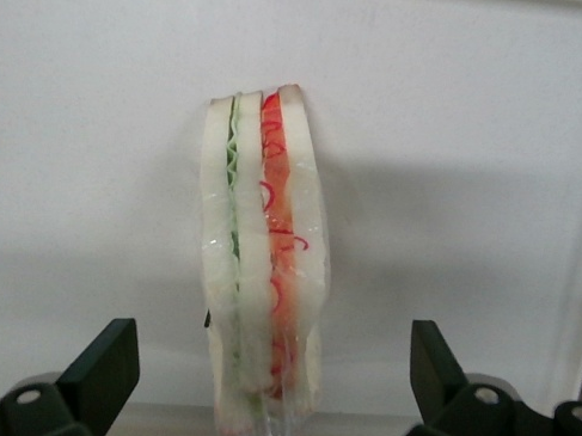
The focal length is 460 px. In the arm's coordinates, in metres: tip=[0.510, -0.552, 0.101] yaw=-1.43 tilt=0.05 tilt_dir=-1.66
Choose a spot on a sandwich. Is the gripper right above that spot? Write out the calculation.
Sandwich: pixel (263, 268)
Where the gripper would land: (279, 306)
Gap right in the picture ≈ -0.005 m
Gap up in the picture ≈ 0.014 m
Picture right, in the arm's axes = (cos(yaw), sin(yaw)) = (cos(-1.43), sin(-1.43)) = (0.140, -0.990)
Picture up, in the arm's axes = (-sin(yaw), cos(yaw)) = (0.990, 0.140)
Move = gap right · picture right + gap up · picture up = -0.005 · (0.140, -0.990) + 0.014 · (0.990, 0.140) = (0.013, 0.007) m
Goal = tip + move = (0.510, -0.552) + (0.013, 0.007) = (0.523, -0.545) m
Length of the move = √(0.013² + 0.007²) = 0.015 m
Lined up (within 0.02 m)? 0.015 < 0.02, so yes
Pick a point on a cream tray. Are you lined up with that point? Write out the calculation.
Cream tray: pixel (72, 124)
Where the gripper would land: (279, 306)
Gap right in the picture ≈ -0.105 m
Gap up in the picture ≈ 0.066 m
Picture right, in the arm's axes = (cos(yaw), sin(yaw)) = (cos(-1.43), sin(-1.43)) = (0.140, -0.990)
Picture up, in the arm's axes = (-sin(yaw), cos(yaw)) = (0.990, 0.140)
Move = gap right · picture right + gap up · picture up = -0.105 · (0.140, -0.990) + 0.066 · (0.990, 0.140) = (0.051, 0.113) m
Goal = tip + move = (0.510, -0.552) + (0.051, 0.113) = (0.561, -0.439) m
Length of the move = √(0.051² + 0.113²) = 0.124 m
Lined up (within 0.02 m)? 0.124 ≥ 0.02, so no
